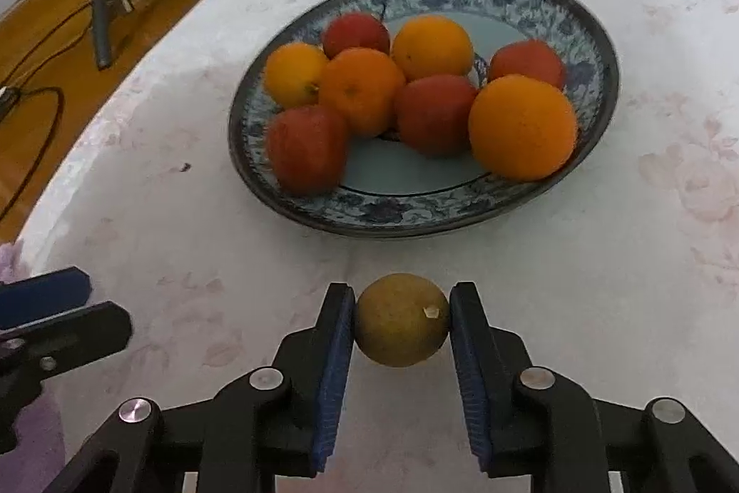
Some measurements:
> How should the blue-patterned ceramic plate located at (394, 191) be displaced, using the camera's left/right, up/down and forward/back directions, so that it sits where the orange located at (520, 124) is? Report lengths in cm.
4.0 centimeters right, 2.1 centimeters up, 3.5 centimeters back.
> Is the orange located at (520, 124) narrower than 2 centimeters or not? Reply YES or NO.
NO.
